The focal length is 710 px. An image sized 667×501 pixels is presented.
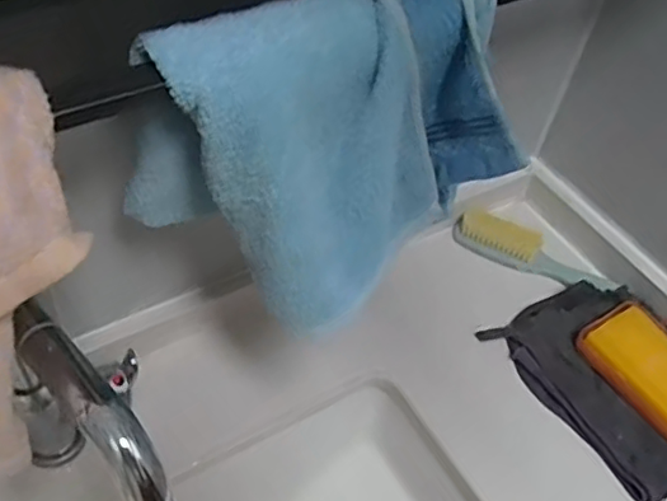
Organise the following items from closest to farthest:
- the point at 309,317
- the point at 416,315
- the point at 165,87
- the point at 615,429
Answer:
1. the point at 165,87
2. the point at 309,317
3. the point at 615,429
4. the point at 416,315

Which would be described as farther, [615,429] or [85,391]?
[615,429]

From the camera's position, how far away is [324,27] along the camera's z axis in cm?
34.0

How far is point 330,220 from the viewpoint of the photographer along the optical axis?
1.293 feet

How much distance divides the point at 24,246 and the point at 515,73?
1.909 ft

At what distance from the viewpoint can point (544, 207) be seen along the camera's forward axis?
752 mm

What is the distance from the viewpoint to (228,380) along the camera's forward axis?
24.39 inches

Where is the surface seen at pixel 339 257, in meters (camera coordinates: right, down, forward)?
(0.003, 0.004, 0.412)

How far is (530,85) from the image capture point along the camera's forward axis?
0.731 meters

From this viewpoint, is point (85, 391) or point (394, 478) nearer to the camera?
point (85, 391)

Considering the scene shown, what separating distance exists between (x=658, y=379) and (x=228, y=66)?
0.476 meters

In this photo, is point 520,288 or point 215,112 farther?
point 520,288

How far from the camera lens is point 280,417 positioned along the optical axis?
62.2cm

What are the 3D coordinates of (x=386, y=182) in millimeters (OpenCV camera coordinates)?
(30, -39, 410)

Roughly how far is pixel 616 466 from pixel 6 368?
47.5 centimetres

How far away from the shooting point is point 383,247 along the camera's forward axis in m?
0.439

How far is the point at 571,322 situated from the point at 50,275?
0.504 m

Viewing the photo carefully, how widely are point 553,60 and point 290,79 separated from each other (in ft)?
1.433

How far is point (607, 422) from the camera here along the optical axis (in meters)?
0.599

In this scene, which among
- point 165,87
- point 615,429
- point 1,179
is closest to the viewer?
point 1,179

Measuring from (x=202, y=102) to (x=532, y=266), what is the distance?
0.481 meters

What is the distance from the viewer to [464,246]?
2.379ft

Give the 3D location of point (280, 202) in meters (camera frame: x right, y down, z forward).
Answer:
(-0.028, -0.025, 0.365)
